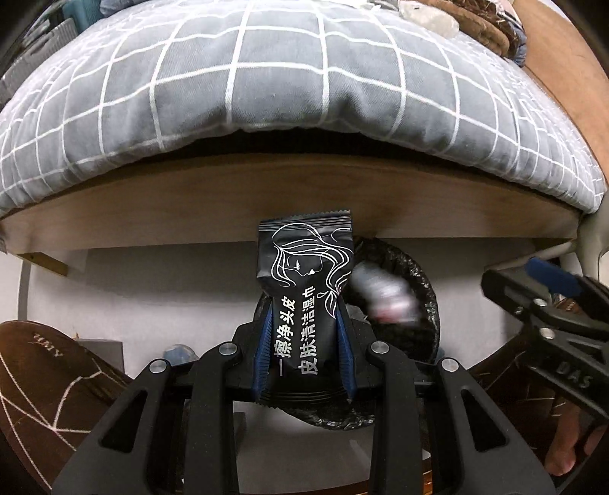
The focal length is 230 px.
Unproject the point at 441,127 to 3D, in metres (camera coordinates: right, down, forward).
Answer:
(0.092, -0.081, 0.119)

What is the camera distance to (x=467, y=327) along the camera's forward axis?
0.57 metres

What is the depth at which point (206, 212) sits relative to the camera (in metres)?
0.24

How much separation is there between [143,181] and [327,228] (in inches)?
6.64

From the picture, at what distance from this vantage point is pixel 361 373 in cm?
6.8

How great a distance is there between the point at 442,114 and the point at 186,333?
1.981 feet

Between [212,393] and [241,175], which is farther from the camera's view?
[241,175]

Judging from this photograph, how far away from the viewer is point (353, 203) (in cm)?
24.6

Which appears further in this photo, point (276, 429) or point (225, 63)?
point (276, 429)

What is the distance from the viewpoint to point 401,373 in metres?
0.06

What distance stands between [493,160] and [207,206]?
280 millimetres

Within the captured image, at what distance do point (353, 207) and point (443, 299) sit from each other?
21.01 inches

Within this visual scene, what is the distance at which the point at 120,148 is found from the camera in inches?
4.18

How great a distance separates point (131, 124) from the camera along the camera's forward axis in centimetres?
9.8

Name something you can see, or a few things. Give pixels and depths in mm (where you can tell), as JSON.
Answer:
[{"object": "black wipe packet", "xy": [306, 300], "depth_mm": 113}, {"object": "plastic bag", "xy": [385, 297]}, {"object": "bin", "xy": [426, 281], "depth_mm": 327}, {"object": "bed", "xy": [266, 88], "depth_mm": 95}]

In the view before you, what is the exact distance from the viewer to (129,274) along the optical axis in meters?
0.52

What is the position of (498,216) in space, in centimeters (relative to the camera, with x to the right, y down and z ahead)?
(32.5, -5.5, 28.4)

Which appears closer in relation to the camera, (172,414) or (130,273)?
(172,414)
